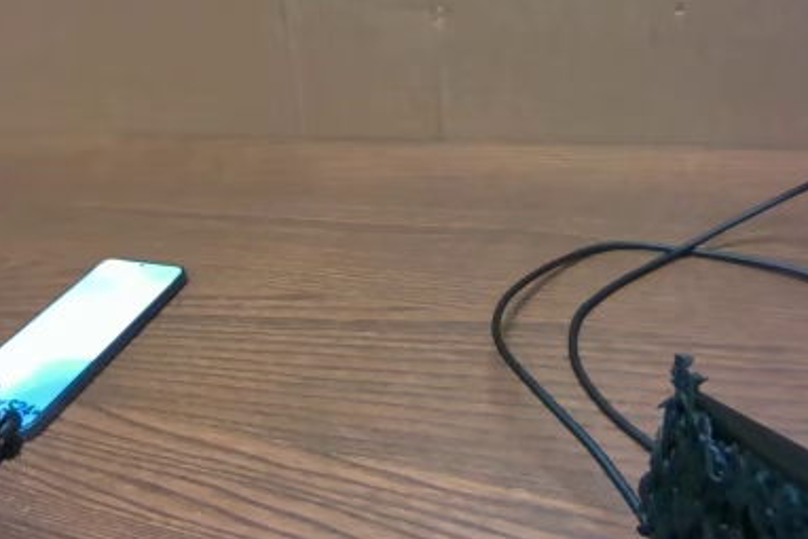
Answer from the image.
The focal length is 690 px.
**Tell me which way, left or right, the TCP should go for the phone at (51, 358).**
I'd say left.

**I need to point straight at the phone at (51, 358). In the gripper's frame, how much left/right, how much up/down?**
It's 17.0 centimeters left and 20.2 centimeters down in the gripper's frame.

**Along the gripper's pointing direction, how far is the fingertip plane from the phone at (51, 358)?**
25.5 centimeters forward.

